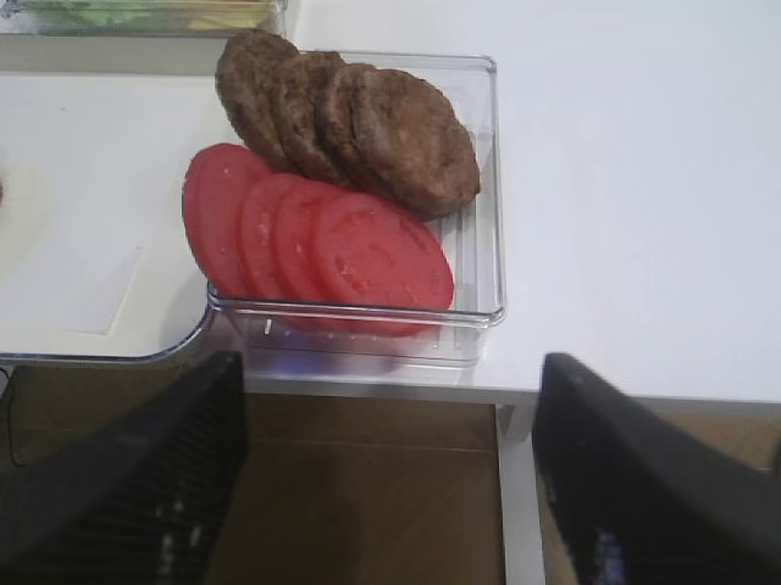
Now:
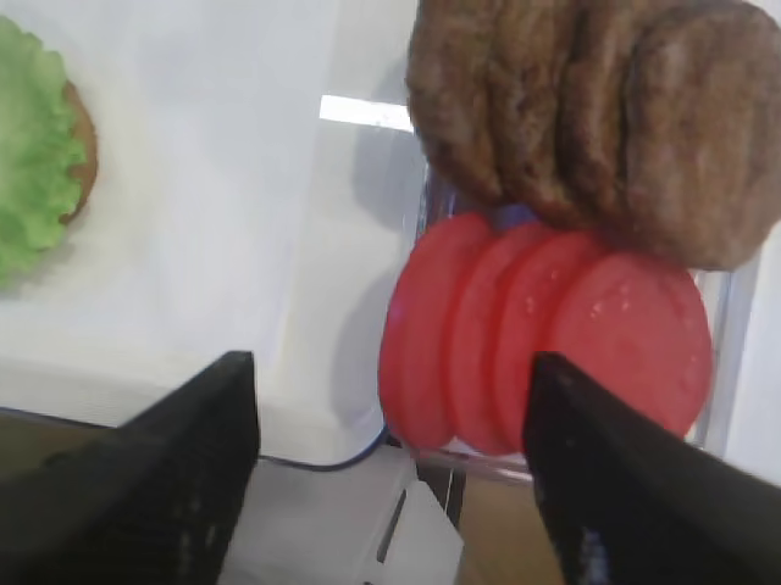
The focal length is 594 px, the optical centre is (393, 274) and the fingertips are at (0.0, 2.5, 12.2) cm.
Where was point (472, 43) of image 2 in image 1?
[257, 69]
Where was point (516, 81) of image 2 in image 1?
[283, 85]
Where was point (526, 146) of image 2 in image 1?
[292, 116]
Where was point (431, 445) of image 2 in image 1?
[235, 294]
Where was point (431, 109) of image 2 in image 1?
[228, 83]
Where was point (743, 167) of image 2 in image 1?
[436, 153]
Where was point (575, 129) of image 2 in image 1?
[322, 111]
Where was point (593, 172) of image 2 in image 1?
[334, 129]
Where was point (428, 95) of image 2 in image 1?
[227, 78]
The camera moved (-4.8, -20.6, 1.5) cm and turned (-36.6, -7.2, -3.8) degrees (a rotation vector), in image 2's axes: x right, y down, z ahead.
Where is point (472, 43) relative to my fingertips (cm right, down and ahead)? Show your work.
Same point in image 1: (257, 69)
Lens distortion: small
Corrected for the turn = (257, 69) rotated by (36.6, 7.2, 3.8) degrees = (314, -591)
Parallax in y = -591 − 43 = -634 px
Pixels from centre = -591 − 274 = -865 px
Depth = (focal length × move down − pixels from centre × move ahead) / parallax = (594 × (-20.6) − (-865) × 1.5) / (-634) = (-12236.4 − (-1297.5)) / (-634) = -10938.9 / (-634) = 17.3 cm
Right of the camera = (x − centre x) × depth / focal length = (472 − 393) × 17.3 / 594 = 2.3 cm
Down from the camera = (y − centre y) × depth / focal length = (43 − 274) × 17.3 / 594 = -6.7 cm
Offset = (right, down, depth) − fingertips = (2.3, -6.7, 17.3) − (0.0, 2.5, 12.2) = (2.3, -9.2, 5.1) cm
Would the fingertips close on that exact spot? no
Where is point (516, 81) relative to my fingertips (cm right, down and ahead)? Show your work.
Same point in image 1: (283, 85)
Lens distortion: small
Corrected for the turn = (283, 85) rotated by (36.6, 7.2, 3.8) degrees = (356, -549)
Parallax in y = -549 − 81 = -630 px
Pixels from centre = -549 − 274 = -823 px
Depth = (focal length × move down − pixels from centre × move ahead) / parallax = (594 × (-20.6) − (-823) × 1.5) / (-630) = (-12236.4 − (-1234.5)) / (-630) = -11001.9 / (-630) = 17.5 cm
Right of the camera = (x − centre x) × depth / focal length = (516 − 393) × 17.5 / 594 = 3.6 cm
Down from the camera = (y − centre y) × depth / focal length = (81 − 274) × 17.5 / 594 = -5.7 cm
Offset = (right, down, depth) − fingertips = (3.6, -5.7, 17.5) − (0.0, 2.5, 12.2) = (3.6, -8.2, 5.3) cm
Would the fingertips close on that exact spot? no
